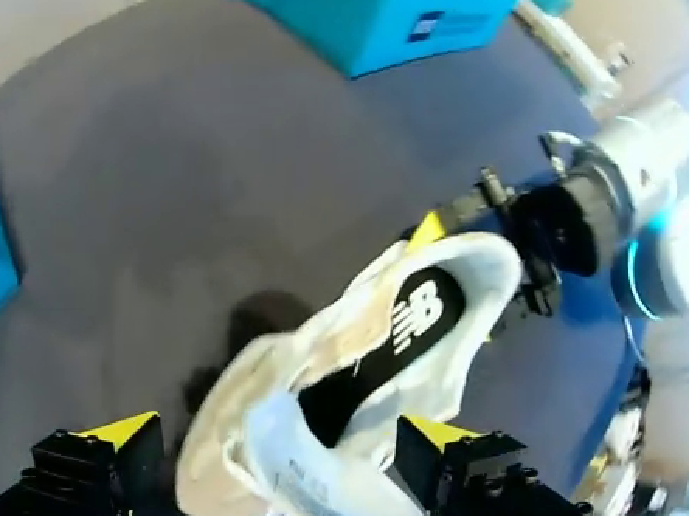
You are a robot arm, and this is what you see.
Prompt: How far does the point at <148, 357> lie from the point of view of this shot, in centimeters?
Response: About 21.5 centimetres

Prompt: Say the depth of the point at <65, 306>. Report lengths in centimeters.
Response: About 20.1 centimetres

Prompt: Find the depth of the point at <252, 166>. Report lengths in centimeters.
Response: About 28.4 centimetres

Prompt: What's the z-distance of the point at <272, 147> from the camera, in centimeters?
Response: About 29.5 centimetres

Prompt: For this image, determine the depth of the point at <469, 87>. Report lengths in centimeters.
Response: About 42.2 centimetres

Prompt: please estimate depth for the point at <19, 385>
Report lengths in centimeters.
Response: About 16.4 centimetres

